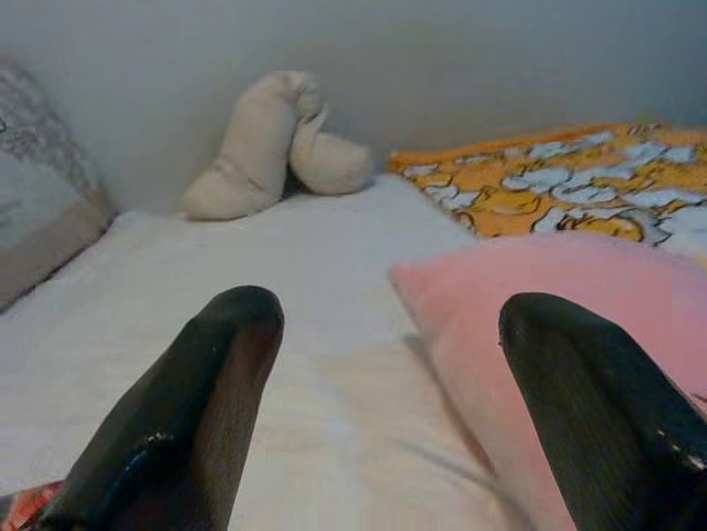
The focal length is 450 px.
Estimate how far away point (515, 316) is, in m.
0.099
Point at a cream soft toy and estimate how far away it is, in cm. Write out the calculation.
Location: (265, 143)
Endpoints: (255, 83), (280, 199)
Size in pixels = √((280 − 255)² + (199 − 83)²) = 119 px
Physical size ≈ 27.7 cm
Depth = focal length × physical size / size in pixels = 450 × 27.7 / 119 = 104.7 cm
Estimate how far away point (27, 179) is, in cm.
87.2
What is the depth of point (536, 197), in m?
0.840
